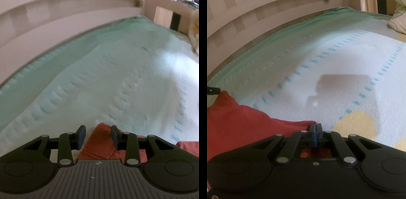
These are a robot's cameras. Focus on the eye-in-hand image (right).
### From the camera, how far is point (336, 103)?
18.6 cm

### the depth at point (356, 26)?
39.6 cm

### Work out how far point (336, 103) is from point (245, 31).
51.4 cm

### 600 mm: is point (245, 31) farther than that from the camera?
no

